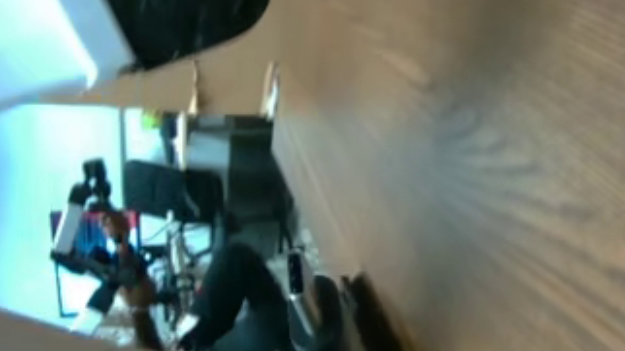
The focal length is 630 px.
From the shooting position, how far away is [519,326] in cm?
32.7

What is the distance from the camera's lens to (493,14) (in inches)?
14.05

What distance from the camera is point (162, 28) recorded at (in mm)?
254

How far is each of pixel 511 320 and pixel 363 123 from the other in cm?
26.6

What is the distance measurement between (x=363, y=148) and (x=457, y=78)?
172 millimetres

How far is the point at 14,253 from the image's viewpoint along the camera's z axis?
427.9 cm

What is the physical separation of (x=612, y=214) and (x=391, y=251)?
25.0 cm

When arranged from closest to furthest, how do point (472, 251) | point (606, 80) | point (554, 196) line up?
point (606, 80), point (554, 196), point (472, 251)

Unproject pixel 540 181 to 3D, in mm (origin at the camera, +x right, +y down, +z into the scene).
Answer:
(116, 3, 311)

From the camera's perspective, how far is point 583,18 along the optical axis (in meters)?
0.283

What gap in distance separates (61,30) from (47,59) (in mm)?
13

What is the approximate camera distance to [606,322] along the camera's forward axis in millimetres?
262

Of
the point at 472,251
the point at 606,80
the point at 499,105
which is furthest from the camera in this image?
the point at 472,251

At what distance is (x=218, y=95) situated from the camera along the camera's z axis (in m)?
0.956

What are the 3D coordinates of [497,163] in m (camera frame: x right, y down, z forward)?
(0.105, -0.007, 0.350)

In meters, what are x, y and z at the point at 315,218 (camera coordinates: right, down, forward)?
(0.005, 0.049, 0.716)

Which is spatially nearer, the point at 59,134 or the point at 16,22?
the point at 16,22

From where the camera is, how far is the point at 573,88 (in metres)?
0.287

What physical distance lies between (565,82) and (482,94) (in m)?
0.077

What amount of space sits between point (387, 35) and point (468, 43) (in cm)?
13.4

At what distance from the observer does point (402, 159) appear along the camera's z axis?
0.478m

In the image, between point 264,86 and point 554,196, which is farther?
point 264,86

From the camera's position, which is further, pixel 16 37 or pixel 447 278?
pixel 447 278
